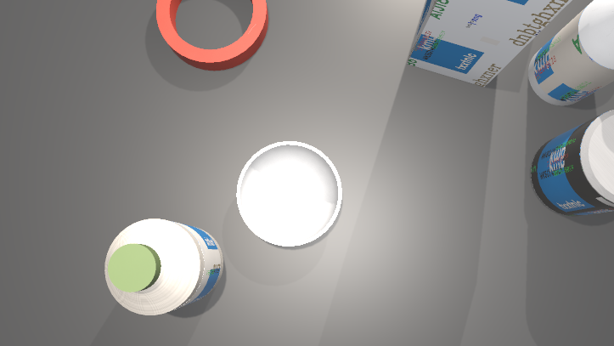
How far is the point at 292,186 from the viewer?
0.536m

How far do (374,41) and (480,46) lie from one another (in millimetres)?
120

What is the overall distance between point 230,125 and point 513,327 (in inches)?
12.18

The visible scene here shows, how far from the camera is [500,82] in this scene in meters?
0.551

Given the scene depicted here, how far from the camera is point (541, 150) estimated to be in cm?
52.4

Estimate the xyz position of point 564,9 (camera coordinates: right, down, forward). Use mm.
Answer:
(245, -155, 560)

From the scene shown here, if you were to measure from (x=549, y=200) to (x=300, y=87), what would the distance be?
24.3cm

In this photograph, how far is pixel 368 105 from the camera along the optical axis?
0.550 m

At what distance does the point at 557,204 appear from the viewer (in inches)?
20.01

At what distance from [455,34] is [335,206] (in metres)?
0.171

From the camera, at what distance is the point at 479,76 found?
0.529 m

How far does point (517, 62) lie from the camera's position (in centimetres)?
55.4

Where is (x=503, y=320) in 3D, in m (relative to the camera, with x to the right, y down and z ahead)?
(0.172, 0.129, 0.522)

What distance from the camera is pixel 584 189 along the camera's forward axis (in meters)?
0.444

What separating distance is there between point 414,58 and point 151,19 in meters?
0.249

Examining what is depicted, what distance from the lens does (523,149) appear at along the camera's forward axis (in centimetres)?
54.3

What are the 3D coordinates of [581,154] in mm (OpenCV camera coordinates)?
(201, -14, 434)
